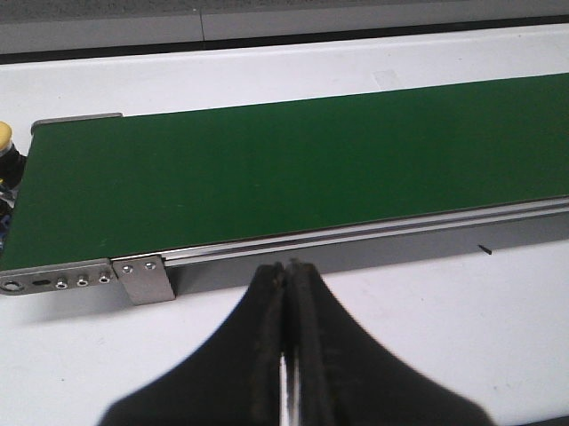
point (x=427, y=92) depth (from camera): 0.429 meters
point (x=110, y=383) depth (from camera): 0.322 meters
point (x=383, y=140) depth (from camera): 0.387 meters
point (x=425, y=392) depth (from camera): 0.064 meters
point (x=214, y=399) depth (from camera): 0.062 meters
